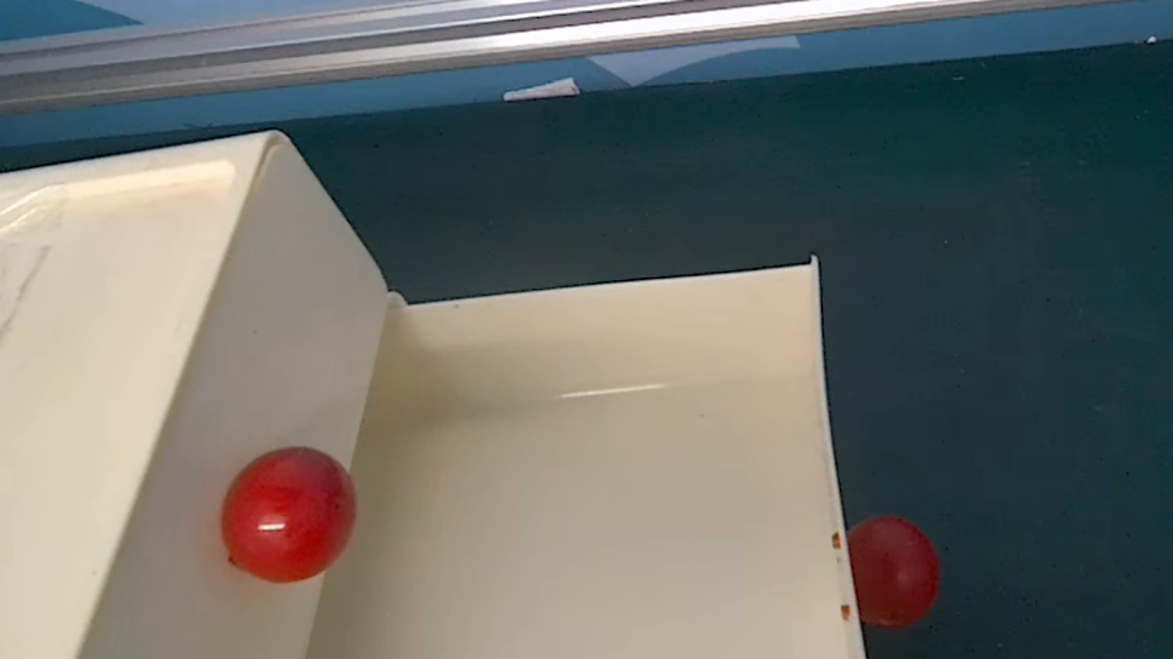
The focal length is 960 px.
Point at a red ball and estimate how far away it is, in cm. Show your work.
Pixel: (293, 495)
Edges: (232, 486), (346, 543)
Apparent span = √((346 − 232)² + (543 − 486)²) = 127 px
Real span ≈ 3.1 cm
Depth = focal length × real span ÷ apparent span = 960 × 3.1 ÷ 127 = 23.4 cm
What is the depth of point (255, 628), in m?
0.25
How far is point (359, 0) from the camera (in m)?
0.56
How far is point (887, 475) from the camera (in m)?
0.42
